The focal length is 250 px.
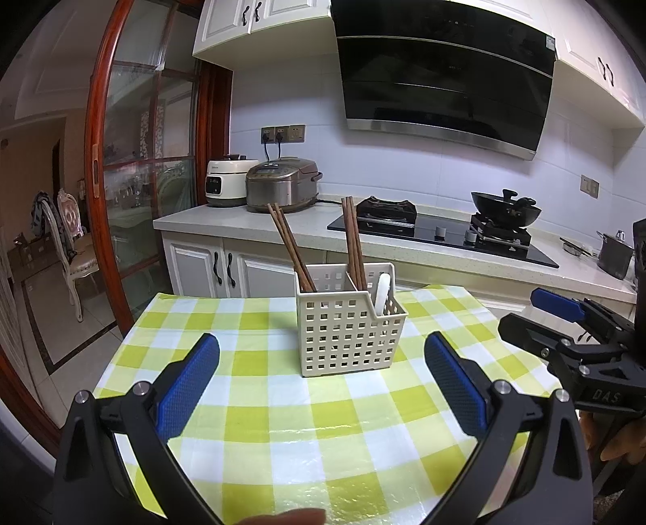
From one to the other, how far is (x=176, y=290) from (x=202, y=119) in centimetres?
97.0

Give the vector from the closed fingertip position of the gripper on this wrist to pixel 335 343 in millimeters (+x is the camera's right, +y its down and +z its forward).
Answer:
(18, 68, 189)

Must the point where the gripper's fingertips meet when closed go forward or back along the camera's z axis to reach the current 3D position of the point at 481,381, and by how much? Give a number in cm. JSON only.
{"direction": "back", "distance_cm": 6.0}

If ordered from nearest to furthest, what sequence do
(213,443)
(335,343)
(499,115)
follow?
(213,443), (335,343), (499,115)

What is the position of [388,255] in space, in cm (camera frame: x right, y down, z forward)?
(17.4, -2.9, 63.9)

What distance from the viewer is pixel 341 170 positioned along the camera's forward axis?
46.10 inches

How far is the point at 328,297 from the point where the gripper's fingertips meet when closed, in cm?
15.7

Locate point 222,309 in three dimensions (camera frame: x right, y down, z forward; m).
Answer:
(-0.211, 0.093, 0.491)

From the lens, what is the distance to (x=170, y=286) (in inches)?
49.24

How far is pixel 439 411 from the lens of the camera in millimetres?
276

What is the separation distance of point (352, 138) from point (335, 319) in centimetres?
105.4

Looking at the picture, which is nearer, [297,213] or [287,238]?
[287,238]

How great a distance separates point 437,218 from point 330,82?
0.848m

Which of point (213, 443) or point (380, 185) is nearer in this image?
point (213, 443)

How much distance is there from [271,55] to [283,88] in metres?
0.215

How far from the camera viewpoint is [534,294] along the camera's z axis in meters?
0.169

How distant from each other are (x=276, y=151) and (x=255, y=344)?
44.30 inches

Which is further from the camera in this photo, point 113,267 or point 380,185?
point 380,185

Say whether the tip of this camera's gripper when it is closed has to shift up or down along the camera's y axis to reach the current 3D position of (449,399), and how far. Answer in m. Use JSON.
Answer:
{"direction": "down", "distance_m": 0.019}

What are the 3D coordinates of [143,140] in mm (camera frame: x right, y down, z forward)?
(-860, -603, 852)

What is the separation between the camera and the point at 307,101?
1.079 metres

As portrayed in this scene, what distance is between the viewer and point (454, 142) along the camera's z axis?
94.6 cm

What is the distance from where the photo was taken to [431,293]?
587 millimetres

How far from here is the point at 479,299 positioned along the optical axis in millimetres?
621

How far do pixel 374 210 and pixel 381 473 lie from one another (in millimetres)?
778

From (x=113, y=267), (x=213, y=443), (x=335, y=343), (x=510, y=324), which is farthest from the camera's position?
(x=113, y=267)

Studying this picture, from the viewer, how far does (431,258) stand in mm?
605
